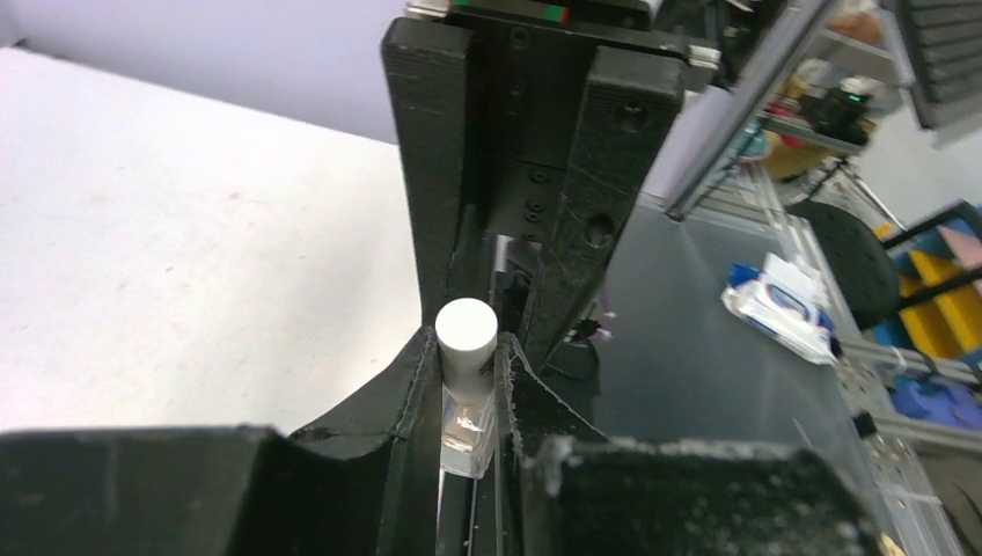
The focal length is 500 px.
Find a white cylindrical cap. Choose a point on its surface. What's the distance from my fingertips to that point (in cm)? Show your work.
Where the fingertips would meet: at (470, 341), depth ≈ 14.9 cm
White cylindrical cap: at (464, 317), depth ≈ 12.5 cm
Ahead = object depth - fingertip depth = 12.5 - 14.9 = -2.4 cm
Right of the fingertips ≈ -0.1 cm
Down from the fingertips ≈ -0.9 cm
Distance = sqrt(ahead^2 + right^2 + down^2) = sqrt((-2.4)^2 + (-0.1)^2 + (-0.9)^2) = 2.6 cm
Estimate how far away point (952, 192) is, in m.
2.014
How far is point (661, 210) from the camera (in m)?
0.849
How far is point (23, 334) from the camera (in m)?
0.475
